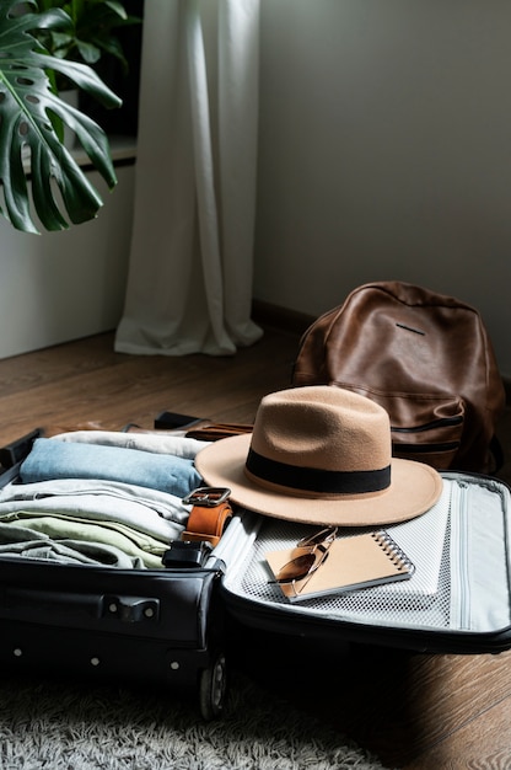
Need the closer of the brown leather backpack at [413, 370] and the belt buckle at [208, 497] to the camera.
the belt buckle
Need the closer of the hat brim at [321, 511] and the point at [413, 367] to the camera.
the hat brim at [321, 511]
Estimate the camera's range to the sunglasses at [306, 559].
204.4 centimetres
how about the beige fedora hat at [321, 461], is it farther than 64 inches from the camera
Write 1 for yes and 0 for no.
1
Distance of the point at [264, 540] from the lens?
213.9 centimetres
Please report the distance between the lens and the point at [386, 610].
197.9 centimetres
